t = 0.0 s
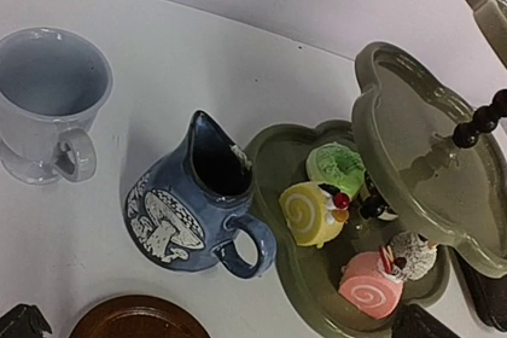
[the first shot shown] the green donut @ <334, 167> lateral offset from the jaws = 12cm right
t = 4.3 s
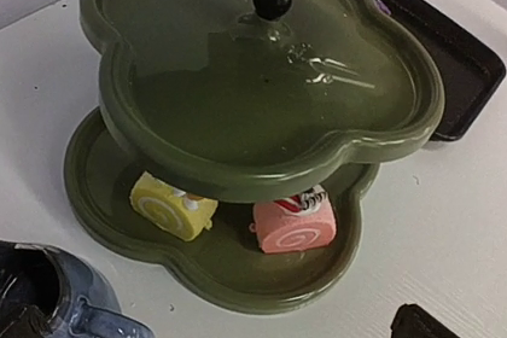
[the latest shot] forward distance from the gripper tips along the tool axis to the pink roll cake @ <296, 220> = 16cm
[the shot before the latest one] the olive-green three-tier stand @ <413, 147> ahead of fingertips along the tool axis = 21cm
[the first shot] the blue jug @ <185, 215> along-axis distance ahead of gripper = 16cm
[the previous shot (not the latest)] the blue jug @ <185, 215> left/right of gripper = left
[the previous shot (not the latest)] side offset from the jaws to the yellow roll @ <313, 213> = 8cm right
